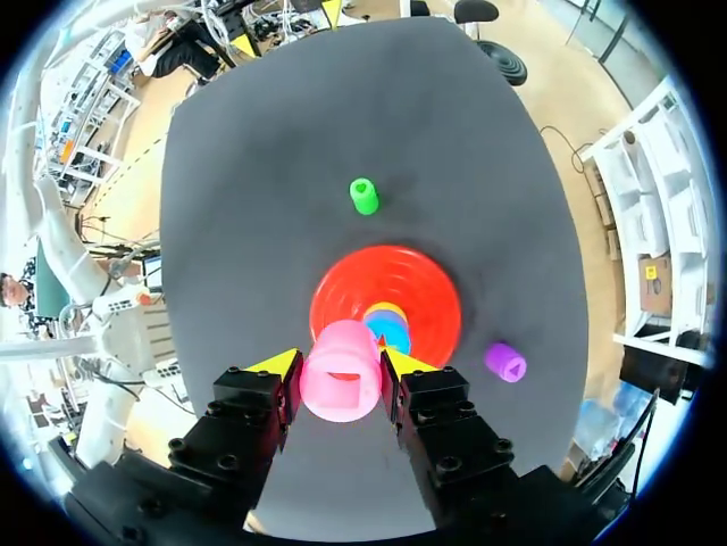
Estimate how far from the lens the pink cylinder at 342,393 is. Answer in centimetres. about 8.3 cm
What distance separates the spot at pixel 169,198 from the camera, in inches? about 13.9 in
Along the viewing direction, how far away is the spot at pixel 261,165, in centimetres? about 31.5 cm
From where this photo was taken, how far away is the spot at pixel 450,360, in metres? about 0.252 m
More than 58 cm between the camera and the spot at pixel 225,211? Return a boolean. false
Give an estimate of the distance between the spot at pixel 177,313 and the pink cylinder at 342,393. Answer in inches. about 15.2 in
